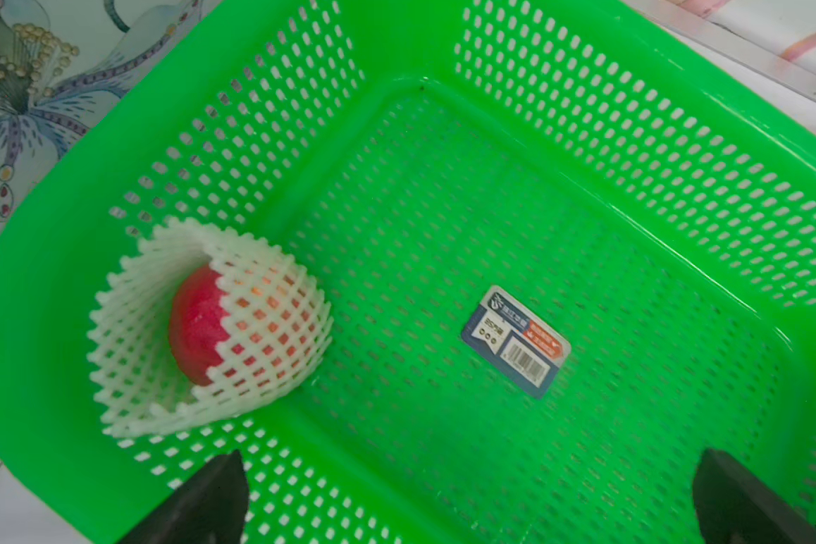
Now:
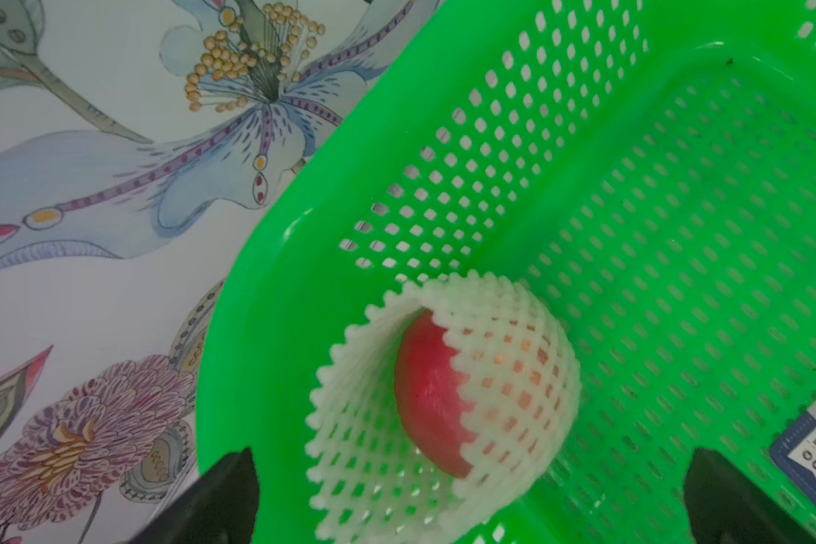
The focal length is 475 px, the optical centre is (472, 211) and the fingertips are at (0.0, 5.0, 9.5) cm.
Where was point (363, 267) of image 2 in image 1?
[132, 235]
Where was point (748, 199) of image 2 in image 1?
[439, 176]
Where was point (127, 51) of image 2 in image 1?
out of view
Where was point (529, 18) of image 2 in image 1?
[260, 46]
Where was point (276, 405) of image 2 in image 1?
[51, 339]
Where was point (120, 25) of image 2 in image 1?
out of view
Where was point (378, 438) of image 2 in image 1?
[150, 358]
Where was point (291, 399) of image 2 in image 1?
[65, 337]
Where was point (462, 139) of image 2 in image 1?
[216, 131]
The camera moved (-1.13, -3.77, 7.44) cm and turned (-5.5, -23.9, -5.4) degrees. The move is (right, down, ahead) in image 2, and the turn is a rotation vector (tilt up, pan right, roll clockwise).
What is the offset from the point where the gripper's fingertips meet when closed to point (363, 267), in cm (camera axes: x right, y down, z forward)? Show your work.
In image 1: (132, 235)
Lens distortion: small
With the camera's turn undone = (132, 235) rotated by (5.5, 23.9, 5.4) degrees = (374, 170)
Disparity in y = 170 - 267 = -97 px
Pixels from centre = 170 - 211 = -41 px
Depth = (focal length * move down - pixels from centre * move ahead) / disparity = (475 * (-3.77) - (-41) * 7.44) / (-97) = (-1790.75 - (-305.04)) / (-97) = -1485.71 / (-97) = 15.3 cm
Right of the camera = (x - centre x) * depth / focal length = (363 - 472) * 15.3 / 475 = -3.5 cm
Down from the camera = (y - centre y) * depth / focal length = (267 - 211) * 15.3 / 475 = 1.8 cm
Offset = (right, down, depth) - fingertips = (-3.5, 1.8, 15.3) - (0.0, 5.0, 9.5) = (-3.5, -3.2, 5.8) cm
Between the fingers? no
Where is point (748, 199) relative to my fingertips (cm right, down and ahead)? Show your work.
In image 1: (439, 176)
Lens distortion: small
With the camera's turn undone = (439, 176) rotated by (5.5, 23.9, 5.4) degrees = (651, 132)
Disparity in x = 651 - 748 = -97 px
Pixels from centre = 651 - 472 = 179 px
Depth = (focal length * move right - pixels from centre * move ahead) / disparity = (475 * (-1.13) - 179 * 7.44) / (-97) = (-536.75 - 1331.76) / (-97) = -1868.51 / (-97) = 19.3 cm
Right of the camera = (x - centre x) * depth / focal length = (748 - 472) * 19.3 / 475 = 11.2 cm
Down from the camera = (y - centre y) * depth / focal length = (199 - 211) * 19.3 / 475 = -0.5 cm
Offset = (right, down, depth) - fingertips = (11.2, -0.5, 19.3) - (0.0, 5.0, 9.5) = (11.2, -5.5, 9.8) cm
Between the fingers? no
